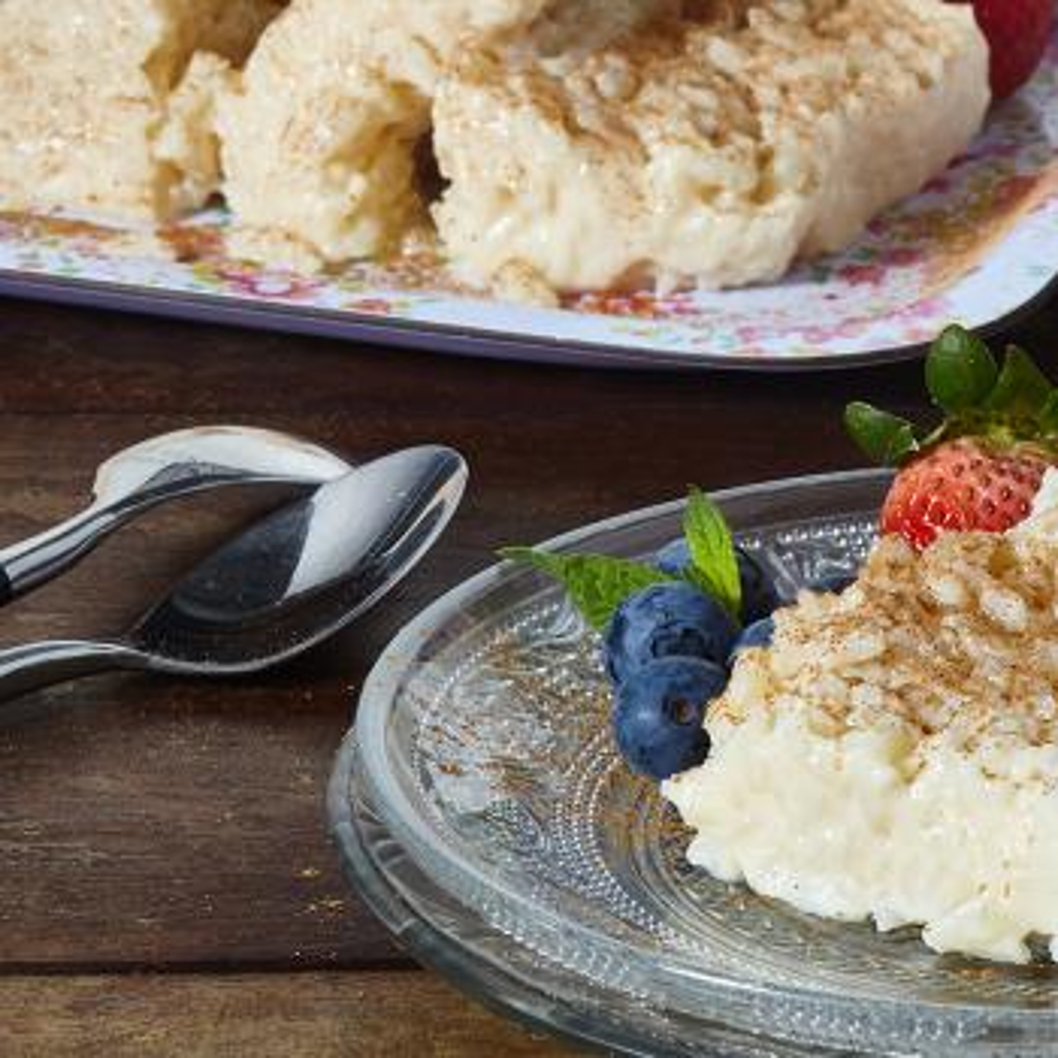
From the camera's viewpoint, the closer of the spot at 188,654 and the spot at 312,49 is the spot at 188,654.
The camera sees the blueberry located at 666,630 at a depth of 24 inches.
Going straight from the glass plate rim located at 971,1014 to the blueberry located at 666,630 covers 4 inches.
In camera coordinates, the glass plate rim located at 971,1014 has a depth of 20 inches.
